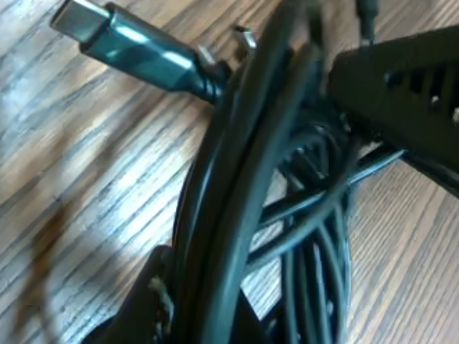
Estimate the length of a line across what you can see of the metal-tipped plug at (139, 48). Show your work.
Physical span ≈ 1.5 cm
Opposite edges: (128, 72), (151, 25)
Apparent span = √((151 - 128)² + (72 - 25)²) = 52 px
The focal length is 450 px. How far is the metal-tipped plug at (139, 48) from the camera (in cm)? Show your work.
Depth = focal length × physical span / apparent span = 450 × 1.5 / 52 = 13.0 cm
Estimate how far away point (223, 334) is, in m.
0.060
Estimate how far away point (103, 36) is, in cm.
12.6
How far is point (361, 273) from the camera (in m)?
0.207
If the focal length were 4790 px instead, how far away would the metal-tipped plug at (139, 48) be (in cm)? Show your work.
Depth = focal length × physical span / apparent span = 4790 × 1.5 / 52 = 138.2 cm
